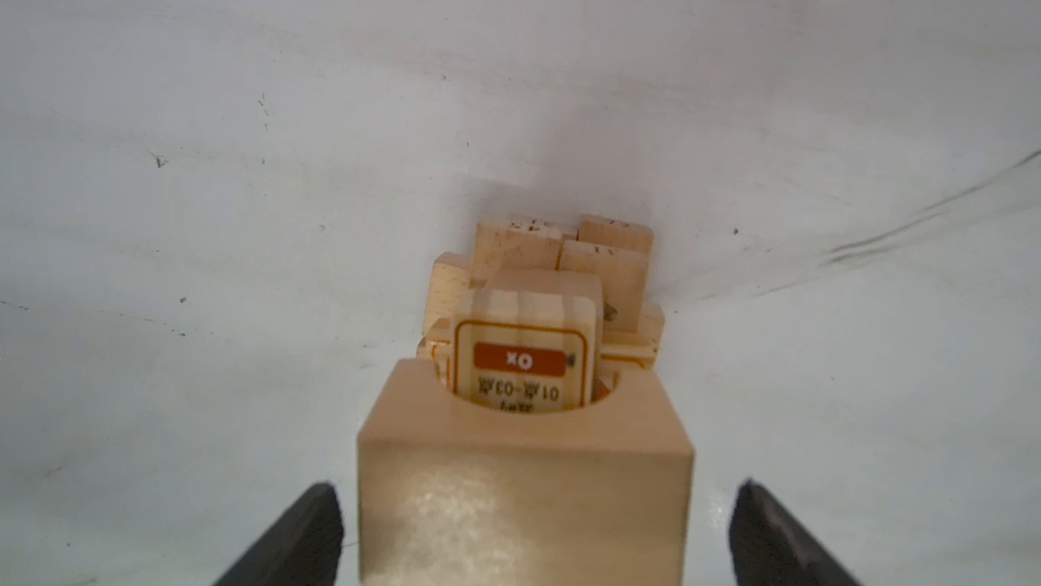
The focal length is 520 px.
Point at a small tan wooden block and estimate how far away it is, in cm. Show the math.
Position in the image: (502, 504)
Endpoints: (357, 472), (690, 489)
Size in pixels = √((690 - 357)² + (489 - 472)²) = 333 px
Physical size ≈ 5.7 cm
Distance = focal length · physical size / size in pixels = 520 · 5.7 / 333 = 8.9 cm
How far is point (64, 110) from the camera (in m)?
0.202
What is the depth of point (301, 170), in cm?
19.4
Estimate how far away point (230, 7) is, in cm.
18.8
